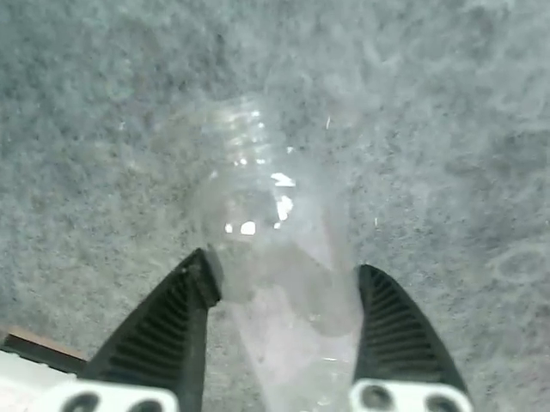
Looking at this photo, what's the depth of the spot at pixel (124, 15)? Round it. 12 cm
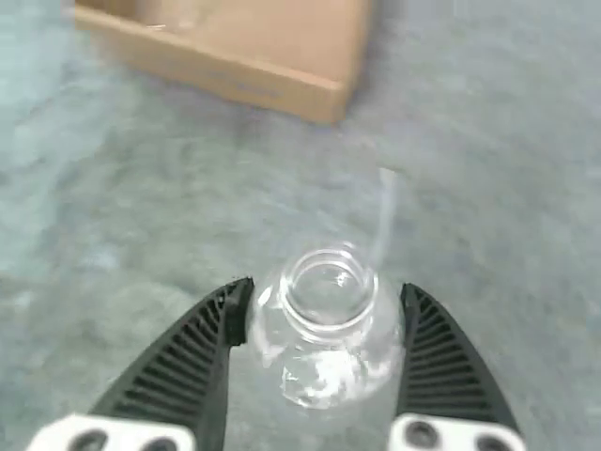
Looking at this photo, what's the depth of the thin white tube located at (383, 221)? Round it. 27 cm
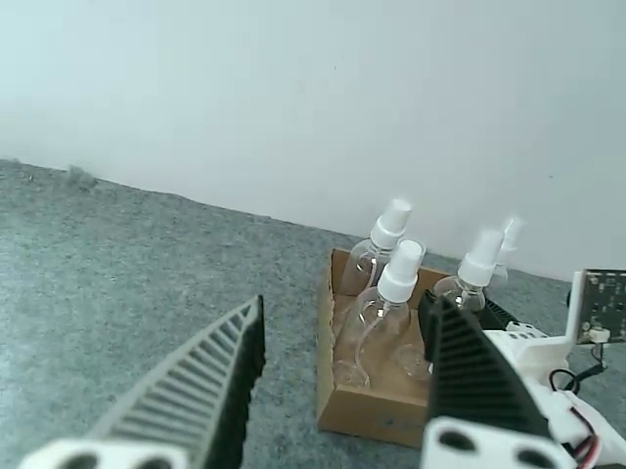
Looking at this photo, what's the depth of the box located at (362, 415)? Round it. 31 cm
